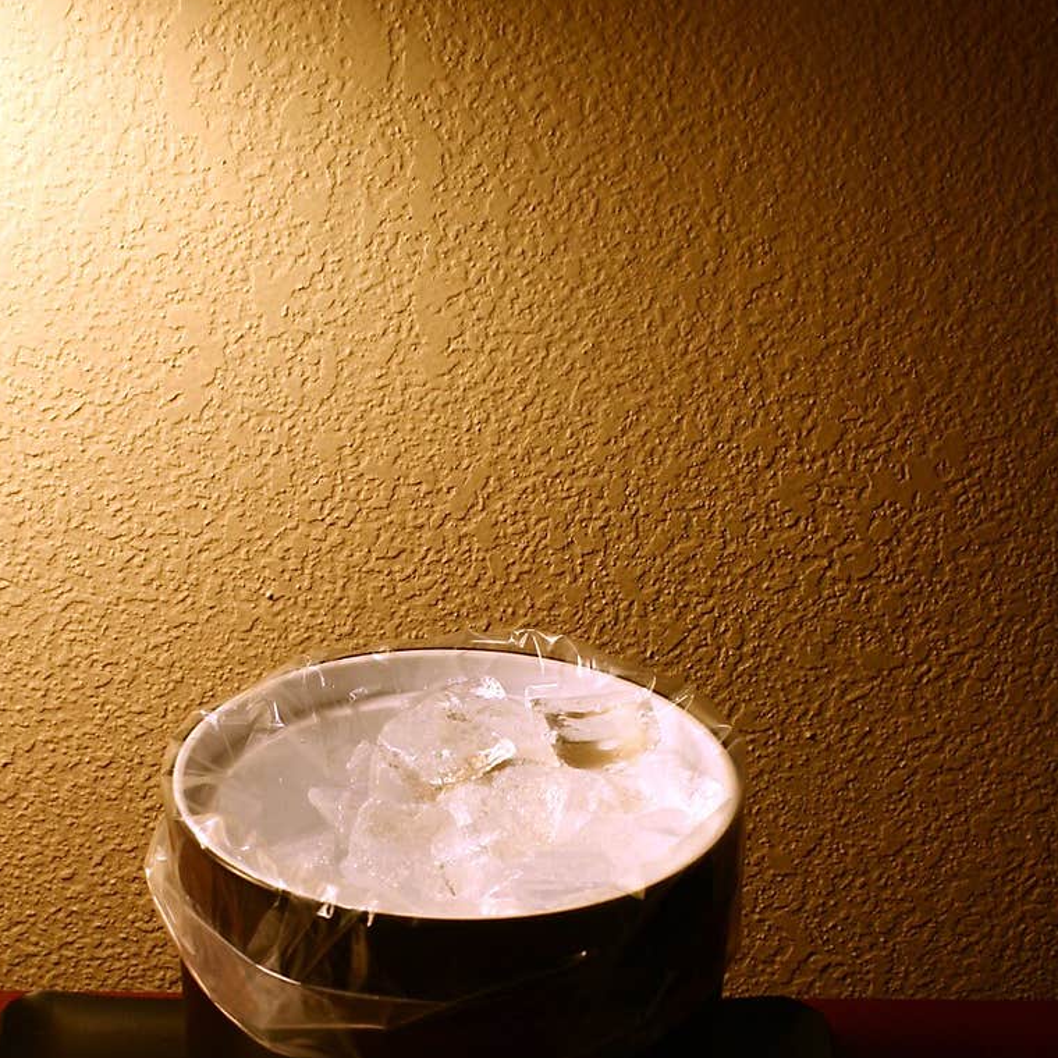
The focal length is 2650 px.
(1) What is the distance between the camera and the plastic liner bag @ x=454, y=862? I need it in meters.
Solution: about 0.87 m
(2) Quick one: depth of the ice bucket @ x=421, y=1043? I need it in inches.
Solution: about 32 in
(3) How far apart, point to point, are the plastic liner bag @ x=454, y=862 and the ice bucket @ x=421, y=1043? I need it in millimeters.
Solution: about 78 mm
